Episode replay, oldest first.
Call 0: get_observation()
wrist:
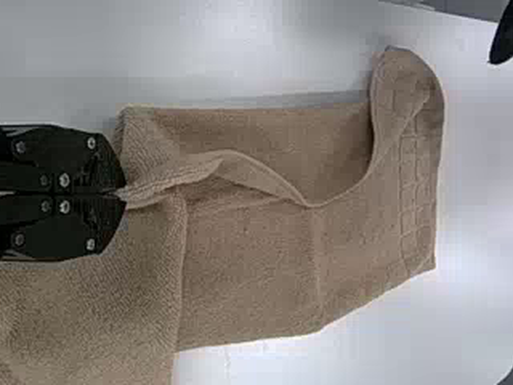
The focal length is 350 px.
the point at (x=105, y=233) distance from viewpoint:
0.181m
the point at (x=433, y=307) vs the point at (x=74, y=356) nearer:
the point at (x=74, y=356)
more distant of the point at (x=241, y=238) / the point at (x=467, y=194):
the point at (x=467, y=194)
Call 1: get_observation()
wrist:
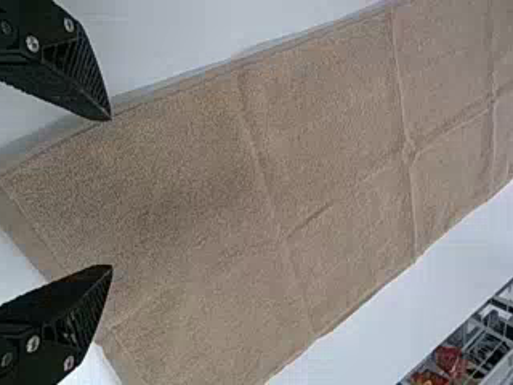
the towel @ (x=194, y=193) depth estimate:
0.289m
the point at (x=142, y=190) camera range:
0.264m
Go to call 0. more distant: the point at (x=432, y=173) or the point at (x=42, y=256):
the point at (x=432, y=173)
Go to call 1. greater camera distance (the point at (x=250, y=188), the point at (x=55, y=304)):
the point at (x=250, y=188)
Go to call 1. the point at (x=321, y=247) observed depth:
0.391m
